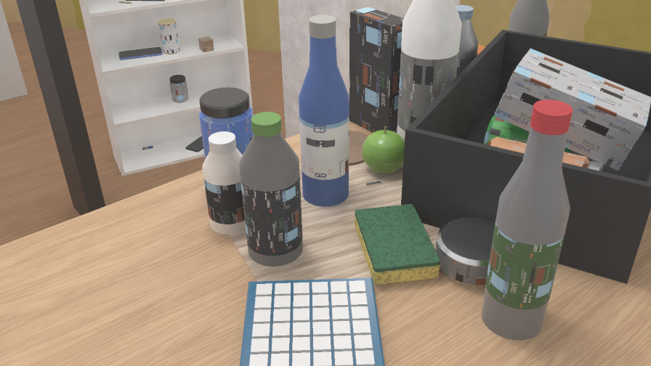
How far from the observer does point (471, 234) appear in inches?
27.12

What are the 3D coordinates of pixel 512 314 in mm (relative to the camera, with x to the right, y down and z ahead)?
(174, 122, 591)

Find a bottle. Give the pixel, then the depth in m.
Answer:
[530,229], 0.538 m

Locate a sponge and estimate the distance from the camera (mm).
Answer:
[396, 244], 693 mm

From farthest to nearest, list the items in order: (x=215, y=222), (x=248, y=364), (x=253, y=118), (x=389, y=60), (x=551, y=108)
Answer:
1. (x=389, y=60)
2. (x=215, y=222)
3. (x=253, y=118)
4. (x=248, y=364)
5. (x=551, y=108)

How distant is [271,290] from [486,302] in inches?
8.40

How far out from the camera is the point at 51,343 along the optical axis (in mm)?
612

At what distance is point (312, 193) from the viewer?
31.30 inches

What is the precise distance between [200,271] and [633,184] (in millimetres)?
455

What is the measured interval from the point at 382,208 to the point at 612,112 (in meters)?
0.284

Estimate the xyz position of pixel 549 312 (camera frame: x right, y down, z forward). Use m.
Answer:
(0.225, 0.130, 0.637)

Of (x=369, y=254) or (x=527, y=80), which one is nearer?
(x=369, y=254)

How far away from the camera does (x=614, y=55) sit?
36.23 inches

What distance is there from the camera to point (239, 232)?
0.756m

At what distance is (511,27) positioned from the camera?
99.8 cm

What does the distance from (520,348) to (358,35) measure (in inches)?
19.69

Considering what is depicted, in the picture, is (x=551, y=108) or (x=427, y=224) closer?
(x=551, y=108)

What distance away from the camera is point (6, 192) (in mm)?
2433

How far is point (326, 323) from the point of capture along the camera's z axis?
1.982 feet
